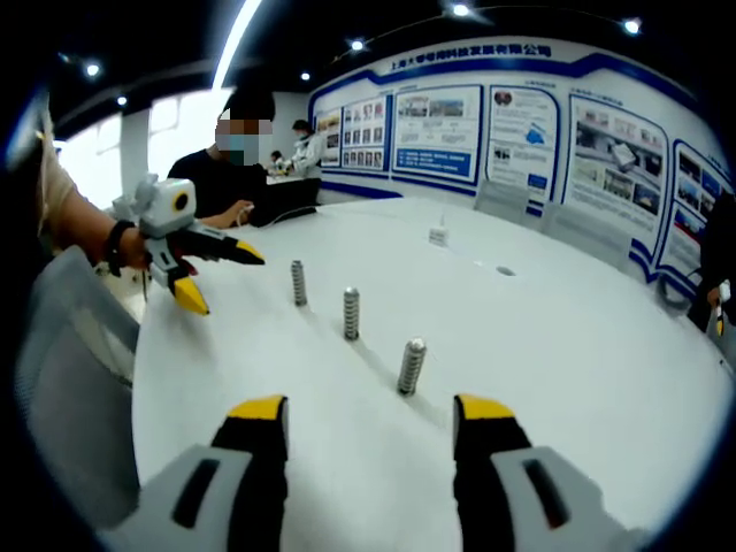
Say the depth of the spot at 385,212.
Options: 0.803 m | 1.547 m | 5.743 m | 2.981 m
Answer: 0.803 m
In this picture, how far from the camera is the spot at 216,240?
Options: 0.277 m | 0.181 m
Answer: 0.277 m
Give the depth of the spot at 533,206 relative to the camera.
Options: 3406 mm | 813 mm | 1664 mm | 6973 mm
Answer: 1664 mm
